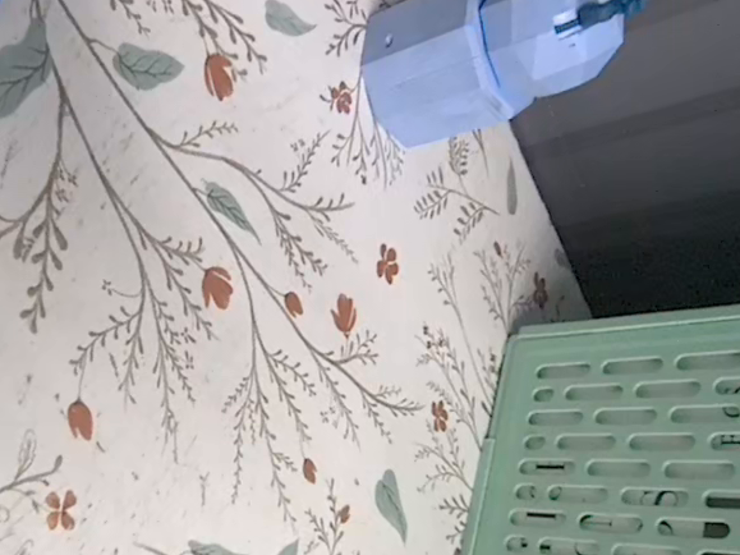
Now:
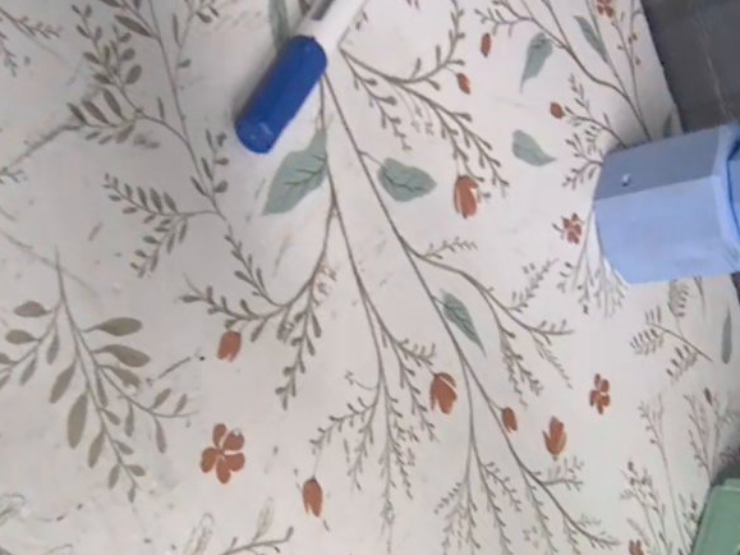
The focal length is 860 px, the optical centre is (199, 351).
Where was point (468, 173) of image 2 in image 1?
[219, 50]
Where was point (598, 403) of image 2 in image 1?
[386, 273]
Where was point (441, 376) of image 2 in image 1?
[213, 271]
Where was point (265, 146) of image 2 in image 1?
out of view
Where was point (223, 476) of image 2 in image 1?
out of view
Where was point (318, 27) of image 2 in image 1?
out of view
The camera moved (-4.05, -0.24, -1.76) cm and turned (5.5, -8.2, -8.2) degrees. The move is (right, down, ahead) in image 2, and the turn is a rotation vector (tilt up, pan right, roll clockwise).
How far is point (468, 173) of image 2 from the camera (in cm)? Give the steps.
Match in image 1: (219, 50)
Lens distortion: small, but non-square pixels can throw off triangulation
Depth by eye ≈ 34.0 cm
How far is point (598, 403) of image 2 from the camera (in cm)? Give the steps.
Match in image 1: (386, 273)
Lens distortion: small
With the camera's turn undone = (386, 273) rotated by (-5.5, 8.2, 8.2) degrees = (523, 392)
Shift in x = 523 - 598 = -75 px
Pixels from centre = 523 - 199 = 324 px
Depth = (focal length · move right - pixels from centre · move ahead) / shift = (860 · (-4.05) - 324 · (-1.76)) / (-75) = (-3483 - (-570.24)) / (-75) = -2912.76 / (-75) = 38.8 cm
